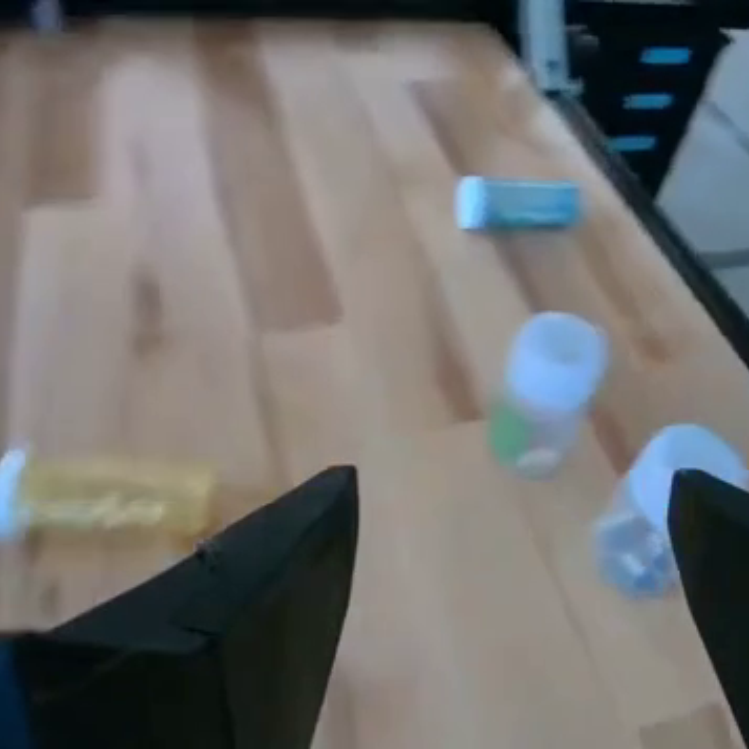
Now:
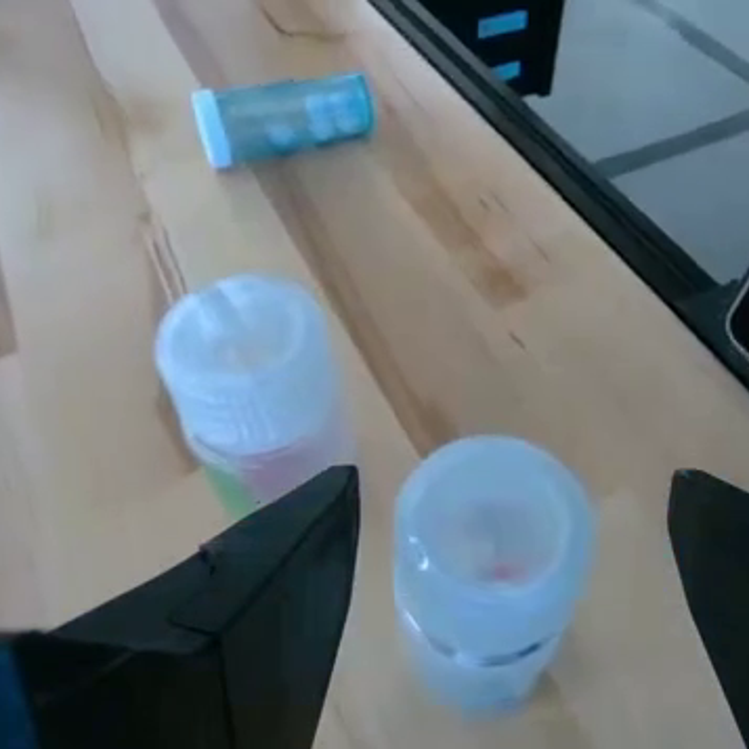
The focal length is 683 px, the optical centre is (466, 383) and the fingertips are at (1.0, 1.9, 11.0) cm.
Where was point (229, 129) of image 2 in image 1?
[485, 207]
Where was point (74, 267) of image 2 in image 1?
[376, 275]
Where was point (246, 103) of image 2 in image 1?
[497, 192]
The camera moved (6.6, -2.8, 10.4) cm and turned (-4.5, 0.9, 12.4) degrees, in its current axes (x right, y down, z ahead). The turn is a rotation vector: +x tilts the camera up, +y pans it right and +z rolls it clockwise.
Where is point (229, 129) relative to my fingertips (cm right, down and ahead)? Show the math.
Match in image 1: (485, 207)
Lens distortion: small
Without the rotation = (485, 207) rotated by (4.5, -0.9, -12.4) degrees = (430, 150)
Parallax in x = 430 - 229 = 201 px
Pixels from centre = 430 - 466 = -36 px
Depth = (focal length · move right - pixels from centre · move ahead) / parallax = (683 · 6.6 - (-36) · 10.4) / 201 = (4507.8 - (-374.4)) / 201 = 4882.2 / 201 = 24.3 cm
Right of the camera = (x - centre x) · depth / focal length = (229 - 466) · 24.3 / 683 = -8.4 cm
Down from the camera = (y - centre y) · depth / focal length = (129 - 383) · 24.3 / 683 = -9.0 cm
From the fingertips = (right, down, depth) - fingertips = (-8.4, -9.0, 24.3) - (1.0, 1.9, 11.0) = (-9.4, -10.9, 13.3) cm
Would closing now pinch that exact spot? no
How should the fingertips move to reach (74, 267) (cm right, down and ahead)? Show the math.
Match in image 1: (376, 275)
Lens distortion: small
Without the rotation = (376, 275) rotated by (4.5, -0.9, -12.4) degrees = (336, 243)
Parallax in x = 336 - 74 = 262 px
Pixels from centre = 336 - 466 = -130 px
Depth = (focal length · move right - pixels from centre · move ahead) / parallax = (683 · 6.6 - (-130) · 10.4) / 262 = (4507.8 - (-1352)) / 262 = 5859.8 / 262 = 22.4 cm
Right of the camera ≈ -13.0 cm
Down from the camera ≈ -3.9 cm
From the fingertips = (right, down, depth) - fingertips = (-13.0, -3.9, 22.4) - (1.0, 1.9, 11.0) = (-14.0, -5.8, 11.4) cm
Would closing now pinch that exact spot? no
